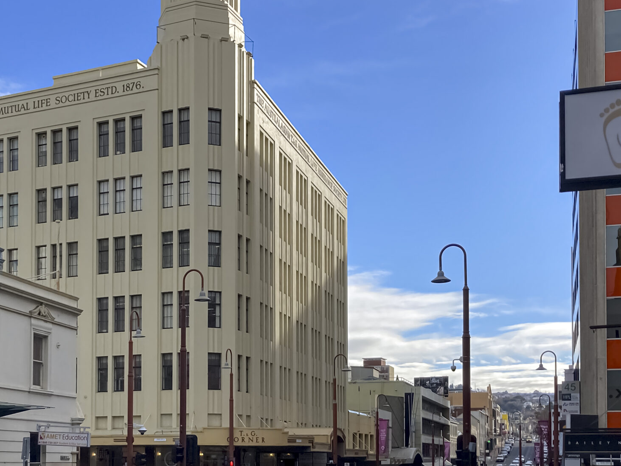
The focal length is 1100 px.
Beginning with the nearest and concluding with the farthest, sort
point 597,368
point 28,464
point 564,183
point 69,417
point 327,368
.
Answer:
point 564,183
point 28,464
point 69,417
point 597,368
point 327,368

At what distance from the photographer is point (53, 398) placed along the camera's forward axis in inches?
1522

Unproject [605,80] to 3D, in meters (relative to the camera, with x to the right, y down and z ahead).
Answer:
(13.78, -7.18, 52.26)

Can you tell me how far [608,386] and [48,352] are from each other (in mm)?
26414

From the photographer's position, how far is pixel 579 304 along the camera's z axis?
70815 millimetres

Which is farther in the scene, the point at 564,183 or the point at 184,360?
the point at 184,360

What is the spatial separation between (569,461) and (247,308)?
1873 cm

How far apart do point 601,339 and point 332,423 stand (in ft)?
87.9

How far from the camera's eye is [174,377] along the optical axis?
57414 mm

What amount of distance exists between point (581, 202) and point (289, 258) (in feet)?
60.0

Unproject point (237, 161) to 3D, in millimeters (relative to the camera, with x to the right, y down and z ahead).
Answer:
(-3932, -3857, 59410)

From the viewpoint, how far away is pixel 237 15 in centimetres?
6319

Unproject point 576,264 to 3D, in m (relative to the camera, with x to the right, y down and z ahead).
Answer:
(18.83, 2.23, 79.36)

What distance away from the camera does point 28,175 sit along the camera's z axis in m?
62.6

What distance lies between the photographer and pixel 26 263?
62.4 m

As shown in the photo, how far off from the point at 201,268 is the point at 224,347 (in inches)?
169

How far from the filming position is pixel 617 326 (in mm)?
20706

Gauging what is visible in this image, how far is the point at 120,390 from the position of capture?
58228 millimetres

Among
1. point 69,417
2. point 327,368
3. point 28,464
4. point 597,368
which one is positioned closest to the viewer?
point 28,464

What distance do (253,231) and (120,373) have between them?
10699 millimetres

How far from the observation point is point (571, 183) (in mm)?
10219

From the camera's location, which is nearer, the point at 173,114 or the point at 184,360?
the point at 184,360

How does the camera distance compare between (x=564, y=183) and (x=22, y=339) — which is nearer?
(x=564, y=183)
